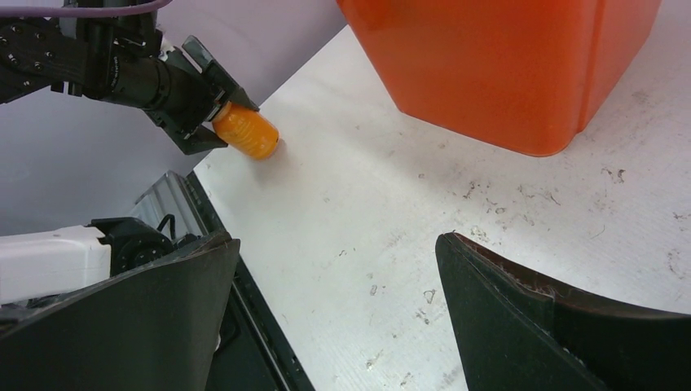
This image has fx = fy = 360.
**Give me the side offset to the orange bin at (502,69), measured from the fingertips.**
13.6 cm right.

**Which way is the bottle, left or right of the gripper jaws?**
Left.

**How far must you still advance to be level with the orange bin?**
18.6 cm.

**How far ahead of the fingertips, in the direction they point, is the bottle?**
30.3 cm.

